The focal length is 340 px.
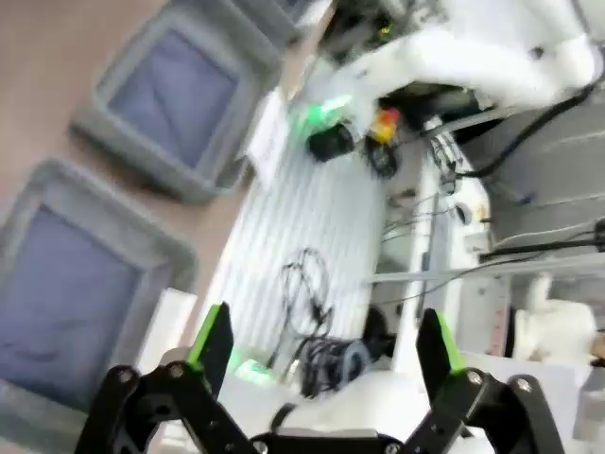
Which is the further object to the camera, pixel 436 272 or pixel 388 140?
pixel 388 140

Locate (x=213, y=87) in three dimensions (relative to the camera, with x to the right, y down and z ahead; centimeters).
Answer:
(-14.5, -23.4, 51.0)

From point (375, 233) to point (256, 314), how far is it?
1.555ft

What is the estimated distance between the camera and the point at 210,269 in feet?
1.560

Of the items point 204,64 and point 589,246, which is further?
point 589,246

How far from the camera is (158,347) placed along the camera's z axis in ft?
1.107

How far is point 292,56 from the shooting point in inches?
25.32

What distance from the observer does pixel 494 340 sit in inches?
35.54

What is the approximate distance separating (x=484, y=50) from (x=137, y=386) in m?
0.785

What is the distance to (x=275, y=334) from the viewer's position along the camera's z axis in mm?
703

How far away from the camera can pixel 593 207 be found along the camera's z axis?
72.92 inches

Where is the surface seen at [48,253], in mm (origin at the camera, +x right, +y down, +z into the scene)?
(-300, 26, 327)

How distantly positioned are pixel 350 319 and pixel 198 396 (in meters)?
0.825

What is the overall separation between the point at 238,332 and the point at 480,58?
756 mm

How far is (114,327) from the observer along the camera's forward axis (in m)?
0.374

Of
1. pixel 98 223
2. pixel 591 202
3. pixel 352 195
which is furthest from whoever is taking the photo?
pixel 591 202

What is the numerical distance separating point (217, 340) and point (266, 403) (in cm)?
44.9

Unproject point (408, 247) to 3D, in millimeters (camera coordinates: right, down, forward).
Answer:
(331, 47, 1035)

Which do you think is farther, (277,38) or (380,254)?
(380,254)

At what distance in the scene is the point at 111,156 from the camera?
395 millimetres

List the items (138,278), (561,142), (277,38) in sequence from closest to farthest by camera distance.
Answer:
(138,278) < (277,38) < (561,142)

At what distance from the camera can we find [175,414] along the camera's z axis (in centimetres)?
8.7

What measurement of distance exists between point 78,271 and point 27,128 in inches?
7.73
